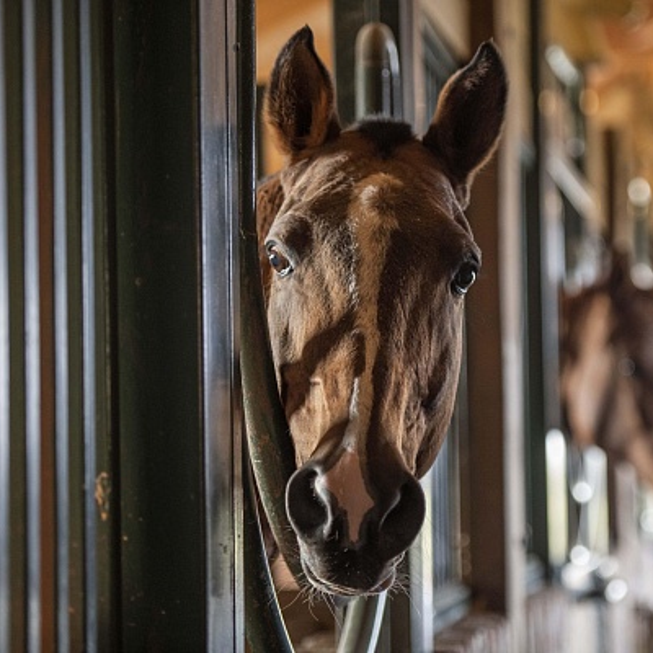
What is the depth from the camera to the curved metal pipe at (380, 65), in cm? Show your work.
Edges: (377, 21), (377, 116)
True size parallel to the image plane ~ 13.9 cm
Size in the image = 116 - 21 = 95 px
Focal length ~ 1340 px
Depth = focal length * true size / size in the image = 1340 * 13.9 / 95 = 196.1 cm
